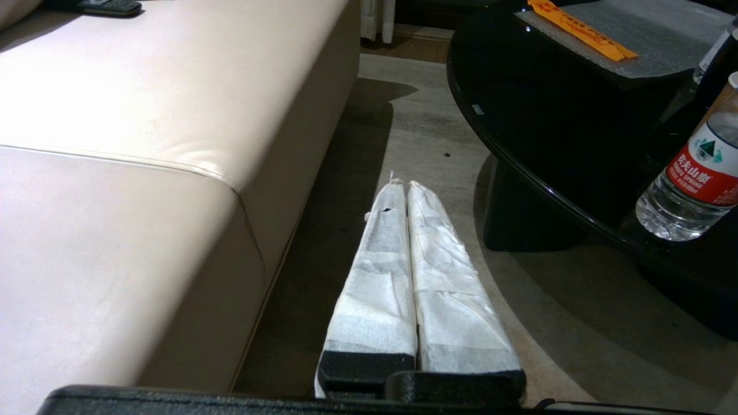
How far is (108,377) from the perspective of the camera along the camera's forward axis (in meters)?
0.29

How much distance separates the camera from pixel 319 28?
73.3cm

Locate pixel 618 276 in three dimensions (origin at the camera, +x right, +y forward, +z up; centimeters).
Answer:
(58.7, 87.0, -14.6)

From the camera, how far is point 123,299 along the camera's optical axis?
0.34 meters

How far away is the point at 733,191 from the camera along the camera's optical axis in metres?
0.33

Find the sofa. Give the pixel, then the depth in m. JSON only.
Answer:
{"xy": [145, 115], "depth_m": 0.519}

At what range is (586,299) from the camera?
2.718ft

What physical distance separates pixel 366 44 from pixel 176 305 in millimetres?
1537

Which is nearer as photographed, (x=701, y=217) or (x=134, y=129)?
(x=701, y=217)

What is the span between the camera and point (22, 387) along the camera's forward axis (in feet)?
0.93

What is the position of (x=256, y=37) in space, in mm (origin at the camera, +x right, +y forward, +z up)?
(-206, 678, 325)

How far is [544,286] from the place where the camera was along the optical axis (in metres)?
0.85

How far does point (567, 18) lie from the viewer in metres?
0.76

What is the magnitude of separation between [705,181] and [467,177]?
75.5cm

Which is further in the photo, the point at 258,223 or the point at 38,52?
the point at 38,52

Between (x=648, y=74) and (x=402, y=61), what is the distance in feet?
3.40

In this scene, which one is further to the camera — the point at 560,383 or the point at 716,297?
the point at 560,383

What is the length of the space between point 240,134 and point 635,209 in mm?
491
